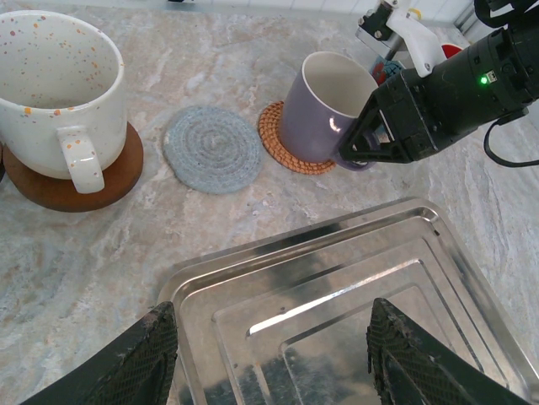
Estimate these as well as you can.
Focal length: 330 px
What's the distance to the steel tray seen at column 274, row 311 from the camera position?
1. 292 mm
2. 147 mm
1
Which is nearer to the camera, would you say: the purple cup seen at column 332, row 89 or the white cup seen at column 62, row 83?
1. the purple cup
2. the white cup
2
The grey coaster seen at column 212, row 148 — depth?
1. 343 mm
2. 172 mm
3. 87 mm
1
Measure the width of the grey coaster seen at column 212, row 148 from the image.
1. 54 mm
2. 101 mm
2
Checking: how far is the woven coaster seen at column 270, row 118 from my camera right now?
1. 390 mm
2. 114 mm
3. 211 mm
1
